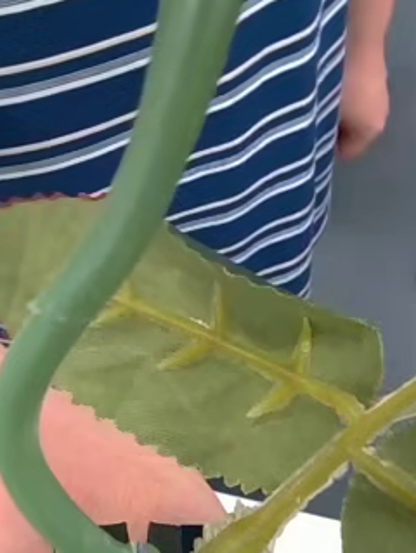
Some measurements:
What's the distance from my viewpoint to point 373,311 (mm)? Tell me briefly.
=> Point 373,311 sits about 1463 mm away.
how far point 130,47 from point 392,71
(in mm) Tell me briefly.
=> Best guess: 1695 mm.
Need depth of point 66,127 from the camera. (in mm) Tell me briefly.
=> Roughly 345 mm.
